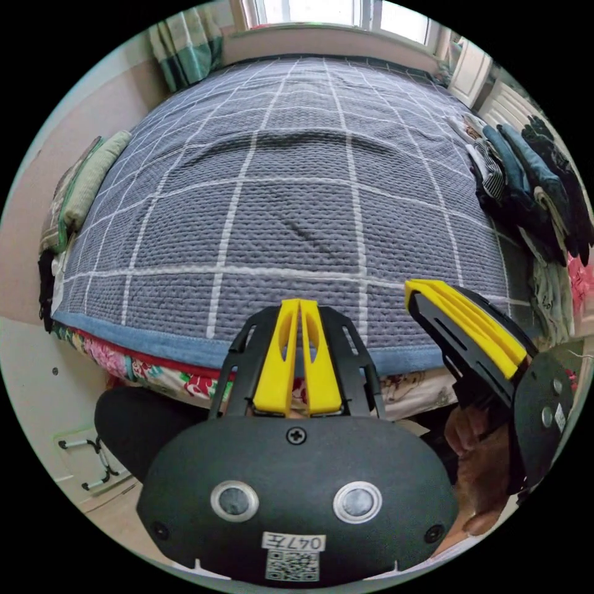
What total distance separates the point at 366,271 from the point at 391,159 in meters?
0.263

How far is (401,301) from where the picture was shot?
201 mm

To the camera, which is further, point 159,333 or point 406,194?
point 406,194

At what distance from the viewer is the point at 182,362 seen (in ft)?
0.608

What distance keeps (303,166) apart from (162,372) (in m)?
0.387

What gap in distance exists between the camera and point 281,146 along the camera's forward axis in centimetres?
24.8

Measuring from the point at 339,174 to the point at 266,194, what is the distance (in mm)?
122

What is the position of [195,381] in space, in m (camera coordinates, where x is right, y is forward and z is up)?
(-0.135, 0.186, -0.103)

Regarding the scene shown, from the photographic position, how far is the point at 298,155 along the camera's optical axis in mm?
244

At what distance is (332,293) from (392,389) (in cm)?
15.0

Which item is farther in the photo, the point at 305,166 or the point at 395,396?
the point at 305,166

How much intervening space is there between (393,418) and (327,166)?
404mm

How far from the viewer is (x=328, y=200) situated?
225 millimetres

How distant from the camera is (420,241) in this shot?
8.47 inches

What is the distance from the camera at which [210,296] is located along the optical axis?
0.659ft

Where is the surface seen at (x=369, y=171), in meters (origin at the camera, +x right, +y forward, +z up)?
(0.119, 0.237, 0.225)

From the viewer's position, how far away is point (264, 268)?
0.209 metres

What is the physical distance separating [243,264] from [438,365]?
298 mm

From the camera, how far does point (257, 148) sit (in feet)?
0.817

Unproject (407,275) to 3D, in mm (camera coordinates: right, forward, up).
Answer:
(145, 207, 36)
